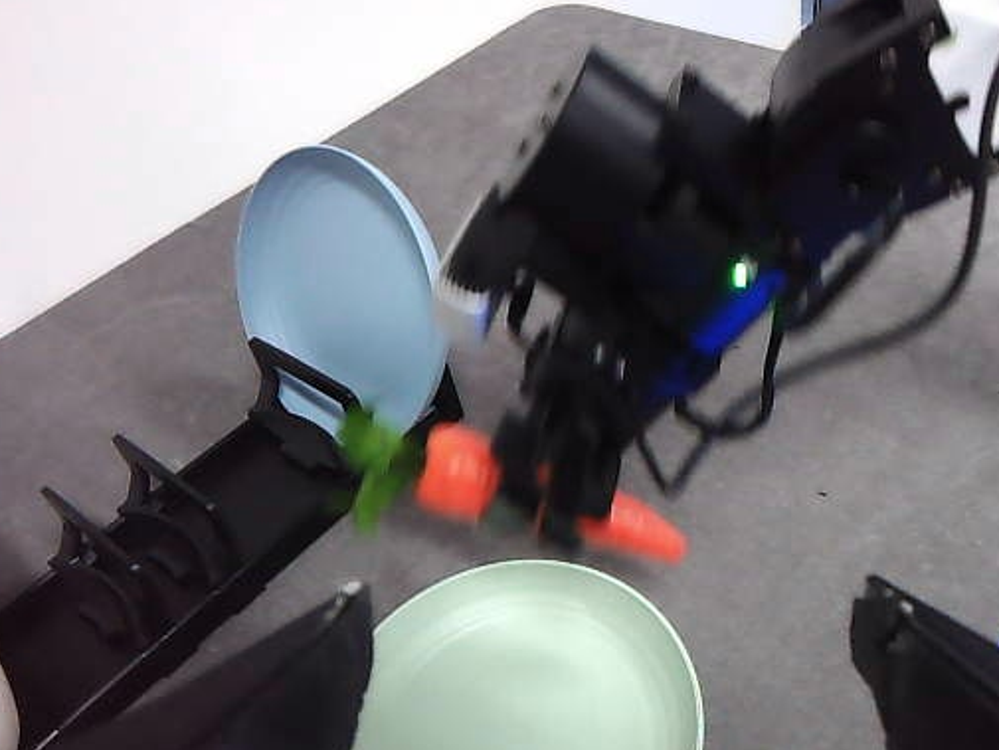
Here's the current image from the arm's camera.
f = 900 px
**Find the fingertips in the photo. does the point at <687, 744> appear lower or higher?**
lower

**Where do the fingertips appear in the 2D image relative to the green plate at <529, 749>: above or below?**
above

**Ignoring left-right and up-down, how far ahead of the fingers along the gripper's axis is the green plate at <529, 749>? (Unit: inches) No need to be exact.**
11 in

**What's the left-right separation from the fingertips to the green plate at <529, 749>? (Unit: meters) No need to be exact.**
left: 0.05 m

